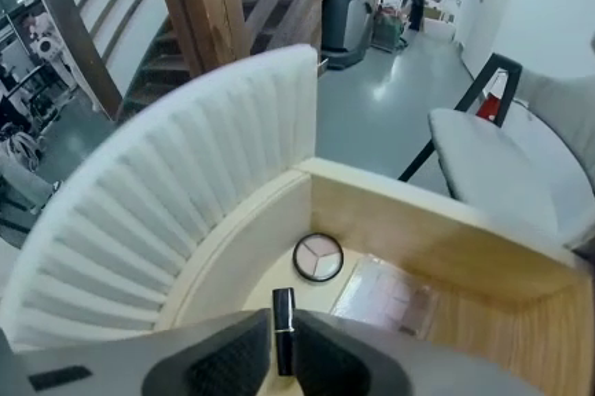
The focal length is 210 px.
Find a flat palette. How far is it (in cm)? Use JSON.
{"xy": [384, 301], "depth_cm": 17.7}
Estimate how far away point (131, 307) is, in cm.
8.0
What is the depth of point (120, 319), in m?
0.07
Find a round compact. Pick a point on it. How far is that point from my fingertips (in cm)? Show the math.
Where the fingertips would meet: pixel (271, 305), depth ≈ 10.7 cm
Round compact: pixel (318, 257), depth ≈ 19.8 cm
Ahead = object depth - fingertip depth = 19.8 - 10.7 = 9.1 cm
Right of the fingertips ≈ 4.0 cm
Down from the fingertips ≈ -0.4 cm
Distance = √(ahead² + right² + down²) = √(9.1² + 4.0² + (-0.4)²) = 9.9 cm
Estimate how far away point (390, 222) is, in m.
0.14
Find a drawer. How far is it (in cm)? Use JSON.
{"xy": [443, 228], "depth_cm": 12.2}
